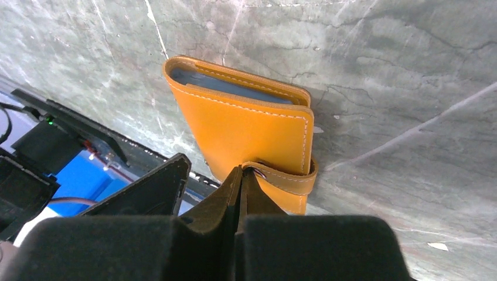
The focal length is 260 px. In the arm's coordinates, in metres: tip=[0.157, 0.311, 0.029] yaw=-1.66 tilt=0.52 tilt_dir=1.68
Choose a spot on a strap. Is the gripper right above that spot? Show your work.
Strap: pixel (295, 184)
Where the gripper would land: (259, 146)
Gap right in the image ≈ 0.031 m
Gap up in the image ≈ 0.014 m, after correcting for the viewing angle (in raw pixels, the point is below the landing spot)
Image right, in the arm's axes = (cos(yaw), sin(yaw)) = (cos(-1.66), sin(-1.66)) = (-0.089, -0.996)
Image up, in the arm's axes = (-sin(yaw), cos(yaw)) = (0.996, -0.089)
Move = gap right × image right + gap up × image up = 0.031 × (-0.089, -0.996) + 0.014 × (0.996, -0.089) = (0.011, -0.032) m
Goal = tip + move = (0.157, 0.311) + (0.011, -0.032) = (0.168, 0.279) m
Distance to move = √(0.011² + (-0.032)²) = 0.034 m
Lined up (within 0.02 m)? 0.034 ≥ 0.02, so no
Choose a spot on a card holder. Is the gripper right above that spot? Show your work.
Card holder: pixel (247, 112)
Where the gripper would land: (259, 146)
Gap right in the image ≈ 0.003 m
Gap up in the image ≈ 0.050 m
Image right, in the arm's axes = (cos(yaw), sin(yaw)) = (cos(-1.66), sin(-1.66)) = (-0.089, -0.996)
Image up, in the arm's axes = (-sin(yaw), cos(yaw)) = (0.996, -0.089)
Move = gap right × image right + gap up × image up = 0.003 × (-0.089, -0.996) + 0.050 × (0.996, -0.089) = (0.050, -0.007) m
Goal = tip + move = (0.157, 0.311) + (0.050, -0.007) = (0.207, 0.304) m
Distance to move = √(0.050² + (-0.007)²) = 0.050 m
Lined up (within 0.02 m)? 0.050 ≥ 0.02, so no
